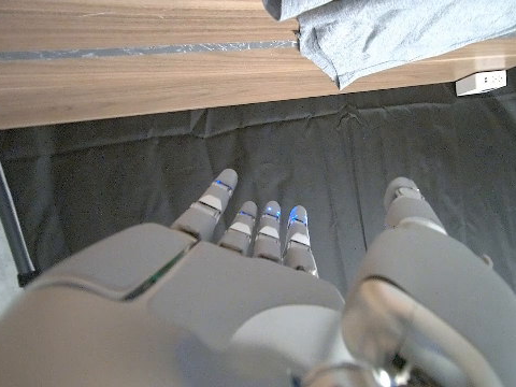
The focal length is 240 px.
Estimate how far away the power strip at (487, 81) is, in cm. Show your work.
True span ≈ 15.3 cm
Edges: (456, 86), (505, 79)
Apparent span = √((505 − 456)² + (86 − 79)²) = 49 px
Depth = focal length × true span / apparent span = 240 × 15.3 / 49 = 74.9 cm
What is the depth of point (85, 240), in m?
0.524
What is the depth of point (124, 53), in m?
0.299
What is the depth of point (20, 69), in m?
0.291
